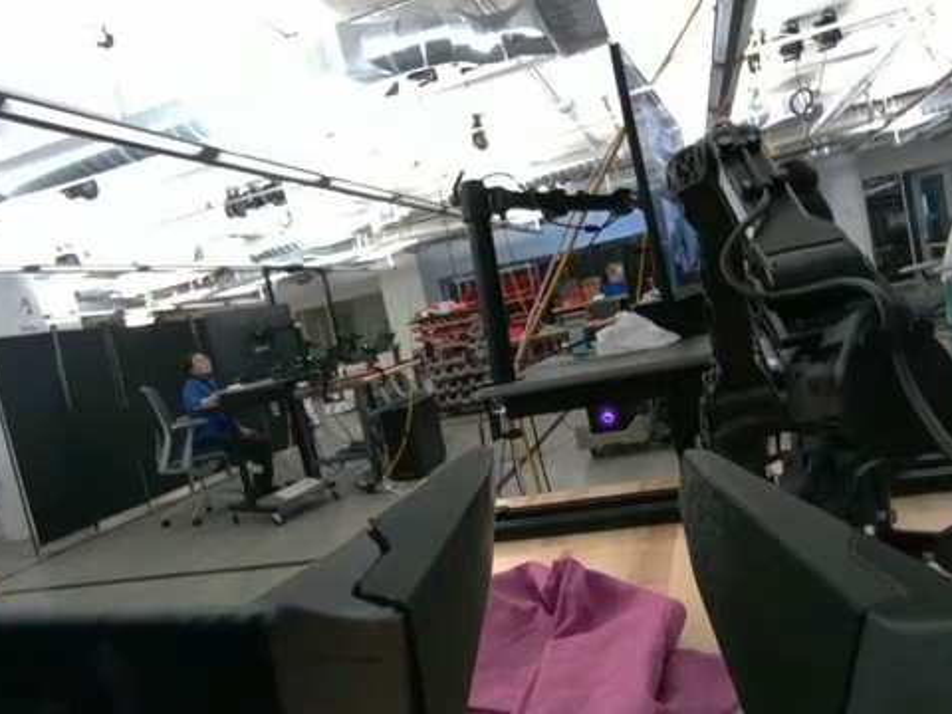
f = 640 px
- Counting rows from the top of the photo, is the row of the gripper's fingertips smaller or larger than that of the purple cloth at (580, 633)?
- smaller
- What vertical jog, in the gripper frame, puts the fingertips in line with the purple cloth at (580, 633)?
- 12.7 inches down
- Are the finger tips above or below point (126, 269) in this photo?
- below
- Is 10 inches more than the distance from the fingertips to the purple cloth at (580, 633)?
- no
